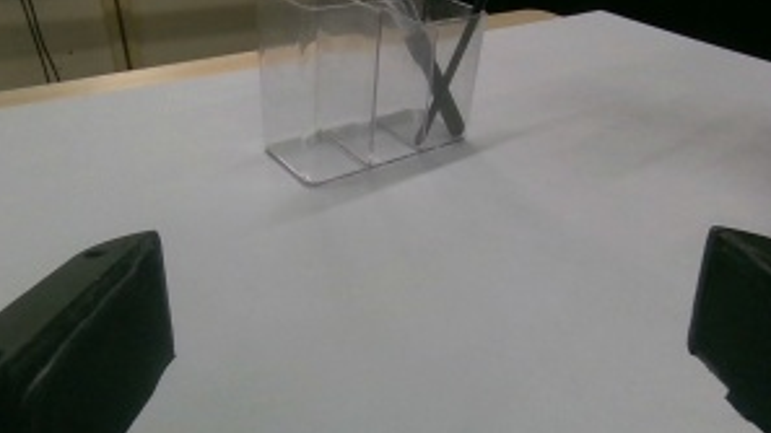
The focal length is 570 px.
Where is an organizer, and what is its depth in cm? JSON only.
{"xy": [367, 68], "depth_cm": 30.1}
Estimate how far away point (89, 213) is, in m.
0.287
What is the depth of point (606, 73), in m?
0.513
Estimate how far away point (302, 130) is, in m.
0.309
